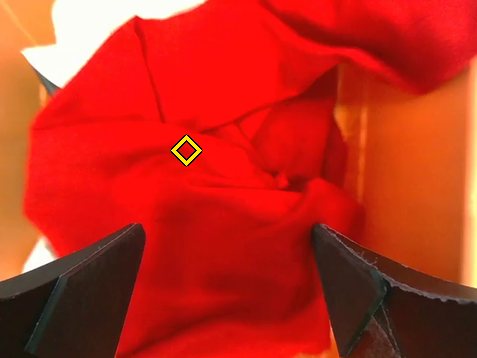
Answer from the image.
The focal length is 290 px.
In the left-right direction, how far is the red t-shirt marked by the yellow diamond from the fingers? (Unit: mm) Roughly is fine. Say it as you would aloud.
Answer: Twenty-two millimetres left
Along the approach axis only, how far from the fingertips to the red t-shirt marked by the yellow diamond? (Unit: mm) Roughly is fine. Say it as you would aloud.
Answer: Thirty-eight millimetres
